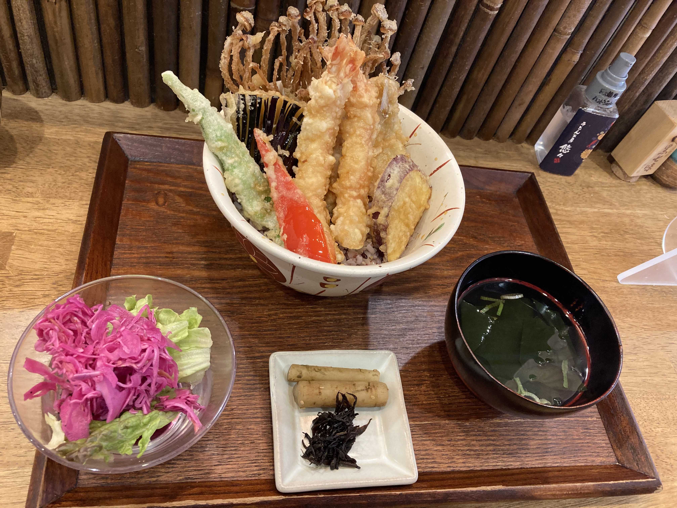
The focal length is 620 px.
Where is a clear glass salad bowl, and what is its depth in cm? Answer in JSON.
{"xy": [180, 425], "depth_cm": 35.4}
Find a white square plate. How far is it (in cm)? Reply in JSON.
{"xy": [368, 447], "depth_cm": 37.5}
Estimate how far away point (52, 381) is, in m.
0.324
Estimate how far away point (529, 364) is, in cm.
40.0
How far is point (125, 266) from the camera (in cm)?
42.1
